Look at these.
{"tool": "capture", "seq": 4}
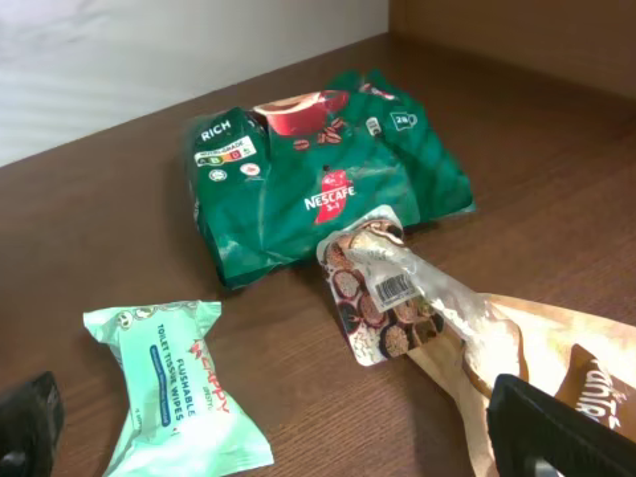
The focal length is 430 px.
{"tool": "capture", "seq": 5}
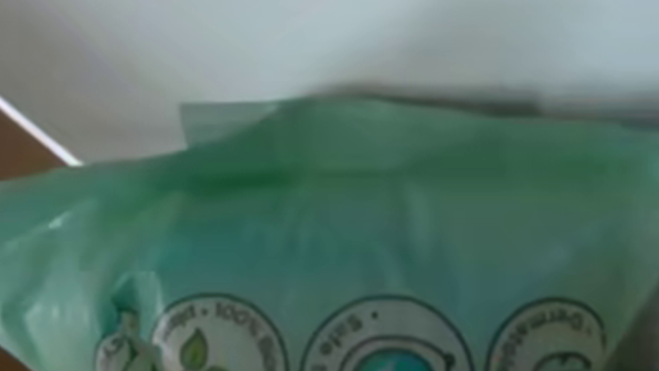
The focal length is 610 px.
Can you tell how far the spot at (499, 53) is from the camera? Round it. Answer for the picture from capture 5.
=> 38cm
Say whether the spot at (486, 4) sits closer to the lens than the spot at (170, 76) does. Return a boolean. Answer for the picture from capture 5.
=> True
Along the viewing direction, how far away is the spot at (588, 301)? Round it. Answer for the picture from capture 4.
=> 29cm
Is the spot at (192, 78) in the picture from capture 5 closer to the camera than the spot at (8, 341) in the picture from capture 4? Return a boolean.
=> False
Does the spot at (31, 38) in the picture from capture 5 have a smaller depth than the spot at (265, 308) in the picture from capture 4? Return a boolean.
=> False
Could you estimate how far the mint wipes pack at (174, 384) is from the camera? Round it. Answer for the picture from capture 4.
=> 21cm
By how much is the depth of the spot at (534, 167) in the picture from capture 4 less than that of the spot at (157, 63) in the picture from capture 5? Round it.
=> 17cm
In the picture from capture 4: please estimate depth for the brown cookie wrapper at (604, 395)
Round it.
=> 22cm
